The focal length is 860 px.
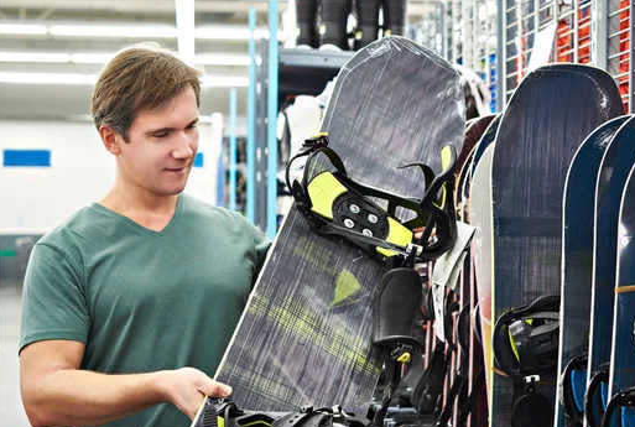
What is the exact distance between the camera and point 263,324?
1580 millimetres

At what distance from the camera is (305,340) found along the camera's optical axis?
1614 mm

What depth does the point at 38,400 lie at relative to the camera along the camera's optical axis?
1316 millimetres

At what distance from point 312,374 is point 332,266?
21 cm

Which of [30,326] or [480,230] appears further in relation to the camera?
[480,230]

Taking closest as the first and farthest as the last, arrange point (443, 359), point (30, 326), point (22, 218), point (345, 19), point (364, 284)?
point (30, 326) → point (364, 284) → point (443, 359) → point (345, 19) → point (22, 218)

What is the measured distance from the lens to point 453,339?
2137mm

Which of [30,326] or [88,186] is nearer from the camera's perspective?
[30,326]

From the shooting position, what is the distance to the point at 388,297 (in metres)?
1.47

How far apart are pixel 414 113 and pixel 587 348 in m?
0.61

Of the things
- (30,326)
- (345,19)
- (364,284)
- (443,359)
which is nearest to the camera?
(30,326)

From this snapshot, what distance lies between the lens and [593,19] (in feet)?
6.89

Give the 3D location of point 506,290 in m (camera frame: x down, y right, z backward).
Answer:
(0.15, 0.36, -1.63)

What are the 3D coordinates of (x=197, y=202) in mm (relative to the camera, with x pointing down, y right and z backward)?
(-21, -221, -1583)

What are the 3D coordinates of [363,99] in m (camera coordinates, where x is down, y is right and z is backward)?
(-0.24, 0.10, -1.81)

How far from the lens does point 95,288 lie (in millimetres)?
1397

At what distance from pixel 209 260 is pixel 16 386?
5.94 m

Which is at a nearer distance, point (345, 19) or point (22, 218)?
point (345, 19)

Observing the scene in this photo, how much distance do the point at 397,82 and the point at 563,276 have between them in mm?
583

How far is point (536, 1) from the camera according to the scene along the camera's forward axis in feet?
8.61

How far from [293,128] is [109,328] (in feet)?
6.11

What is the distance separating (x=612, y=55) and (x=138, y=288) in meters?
1.29

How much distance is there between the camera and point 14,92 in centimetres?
1393
